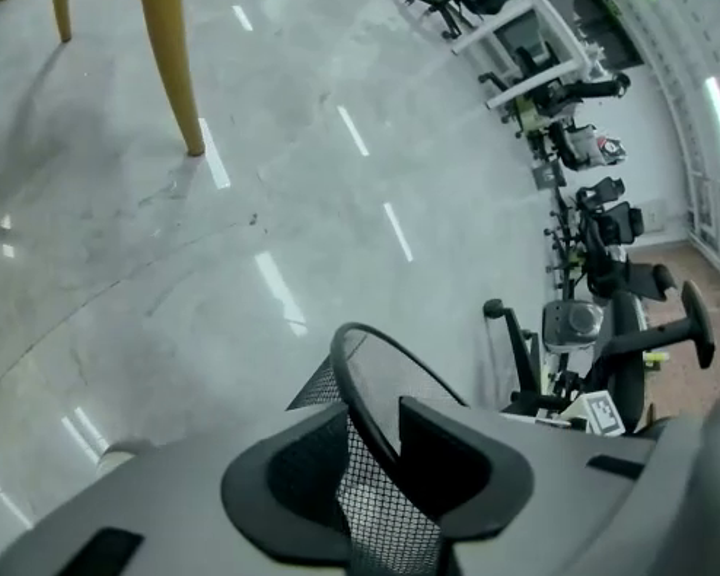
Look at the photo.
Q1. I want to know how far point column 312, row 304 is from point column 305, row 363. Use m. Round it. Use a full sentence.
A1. The 3D distance between point column 312, row 304 and point column 305, row 363 comes to 0.09 metres.

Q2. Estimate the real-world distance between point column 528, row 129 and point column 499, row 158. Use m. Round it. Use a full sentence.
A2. In the real scene, point column 528, row 129 and point column 499, row 158 are separated by 2.13 metres, point to point.

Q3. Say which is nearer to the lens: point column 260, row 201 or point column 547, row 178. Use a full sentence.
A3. Of point column 260, row 201 and point column 547, row 178, the one in front from the camera's view is point column 260, row 201.

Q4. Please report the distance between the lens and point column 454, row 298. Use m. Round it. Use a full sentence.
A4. Point column 454, row 298 has a depth from the camera of 0.56 metres.

